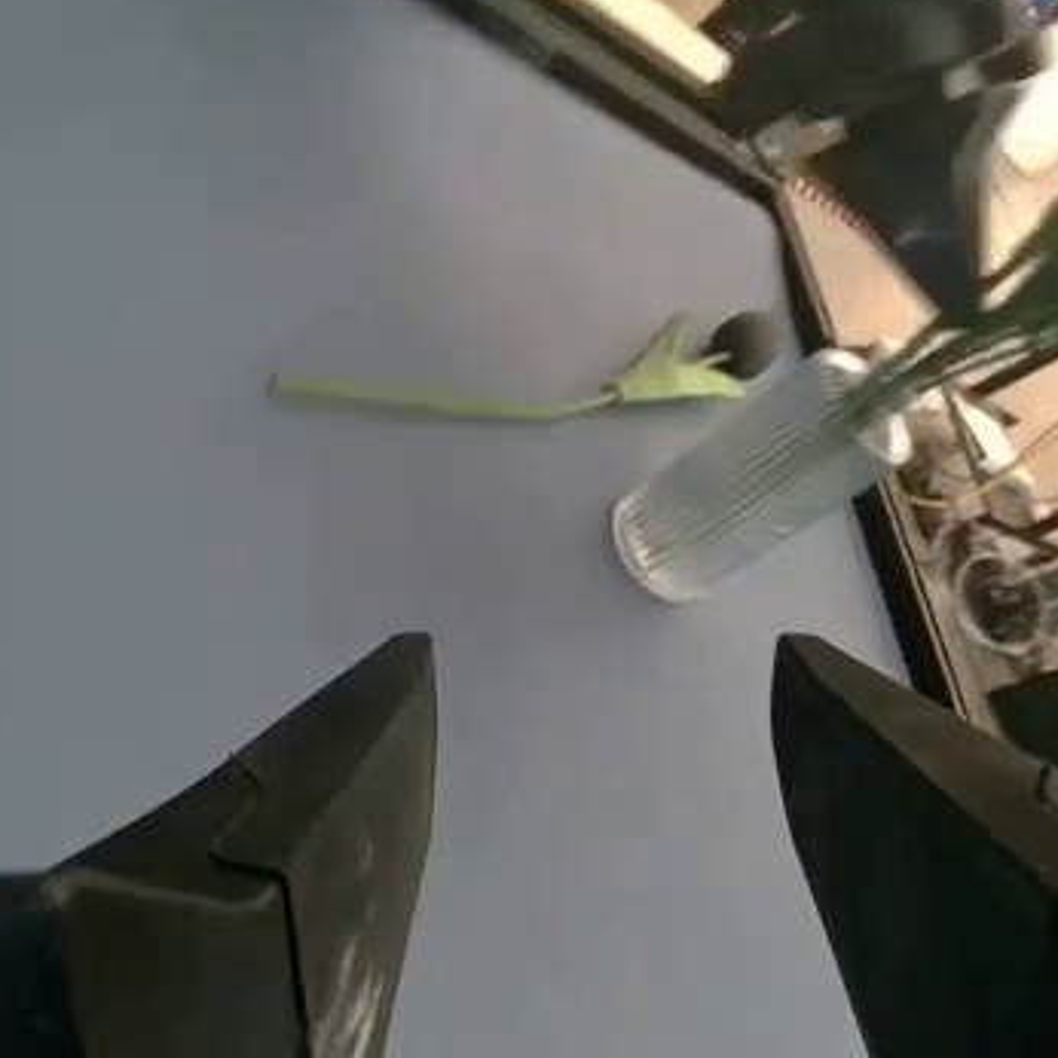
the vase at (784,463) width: 5.1cm
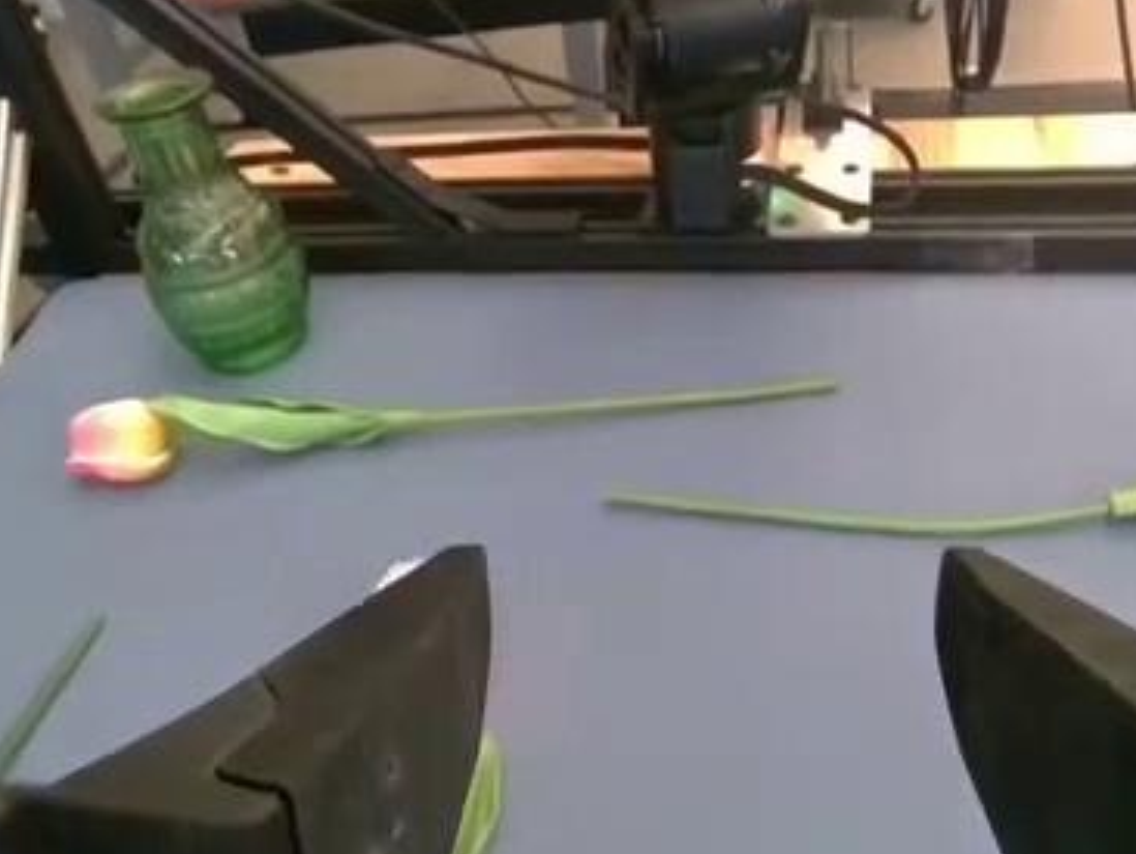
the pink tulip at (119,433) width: 4.4cm
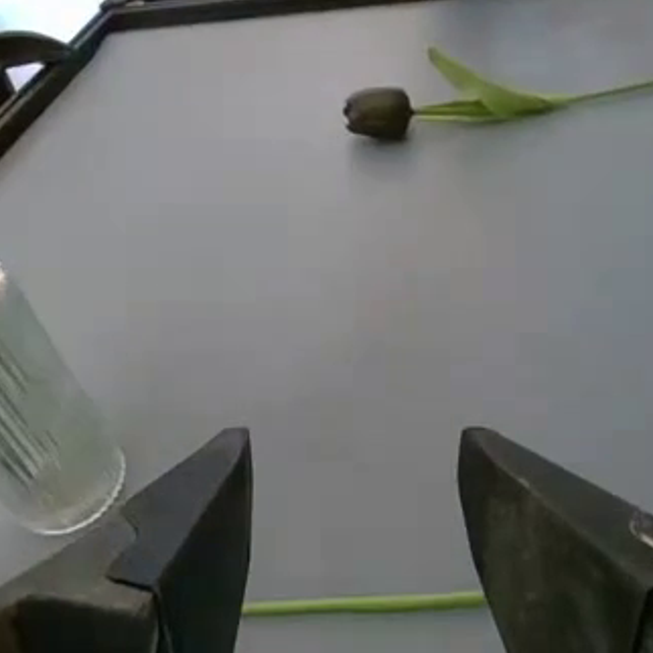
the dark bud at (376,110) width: 4.5cm
